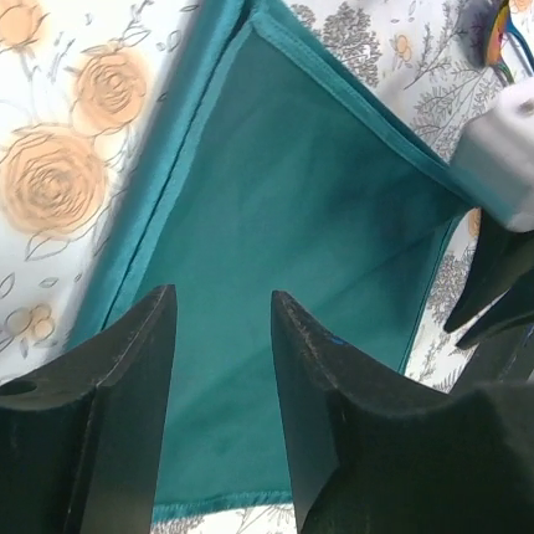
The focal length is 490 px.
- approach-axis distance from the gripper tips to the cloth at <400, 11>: 19.2 centimeters
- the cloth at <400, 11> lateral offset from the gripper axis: right: 9.8 centimeters
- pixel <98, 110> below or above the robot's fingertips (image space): above
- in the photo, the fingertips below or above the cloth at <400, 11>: below
